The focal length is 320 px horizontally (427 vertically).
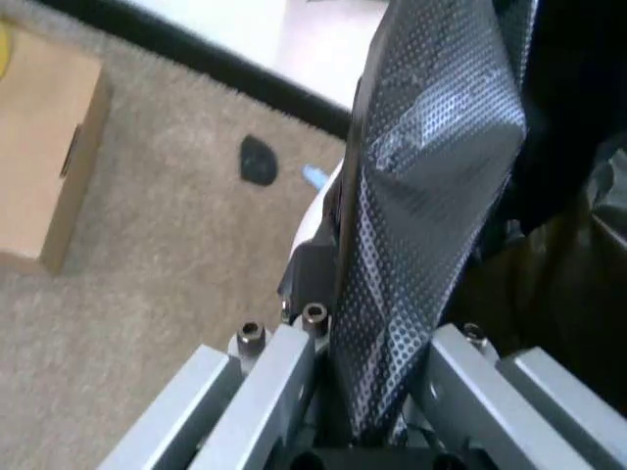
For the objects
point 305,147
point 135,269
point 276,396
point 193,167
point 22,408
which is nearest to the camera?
point 276,396

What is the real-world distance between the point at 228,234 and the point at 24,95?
239mm

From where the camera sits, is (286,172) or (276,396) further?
(286,172)

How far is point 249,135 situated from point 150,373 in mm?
281

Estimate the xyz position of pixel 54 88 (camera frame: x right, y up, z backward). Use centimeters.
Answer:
(-27.6, 11.9, -33.7)

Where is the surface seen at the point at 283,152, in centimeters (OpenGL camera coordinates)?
(-4.4, 10.1, -50.7)

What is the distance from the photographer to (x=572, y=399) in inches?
2.69

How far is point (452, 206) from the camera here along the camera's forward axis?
7.8cm

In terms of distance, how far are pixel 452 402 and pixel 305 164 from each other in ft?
1.52

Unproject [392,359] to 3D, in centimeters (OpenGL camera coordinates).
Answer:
(1.9, -2.2, -7.6)

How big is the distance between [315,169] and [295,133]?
56mm

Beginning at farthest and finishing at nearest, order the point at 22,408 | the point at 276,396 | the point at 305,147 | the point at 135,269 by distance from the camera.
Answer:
the point at 305,147
the point at 135,269
the point at 22,408
the point at 276,396

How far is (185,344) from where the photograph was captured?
0.38 meters

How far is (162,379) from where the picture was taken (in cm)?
35.2

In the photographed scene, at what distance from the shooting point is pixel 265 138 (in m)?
0.50

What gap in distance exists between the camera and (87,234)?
366mm

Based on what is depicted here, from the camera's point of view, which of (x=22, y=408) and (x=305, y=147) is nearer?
(x=22, y=408)

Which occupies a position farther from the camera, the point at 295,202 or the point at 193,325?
the point at 295,202

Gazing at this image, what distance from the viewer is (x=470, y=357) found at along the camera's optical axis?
0.07 meters

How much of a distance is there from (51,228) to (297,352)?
1.123 feet

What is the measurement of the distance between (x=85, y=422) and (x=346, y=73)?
17.65 inches

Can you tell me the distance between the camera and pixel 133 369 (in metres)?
0.35

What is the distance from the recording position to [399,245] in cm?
7.5
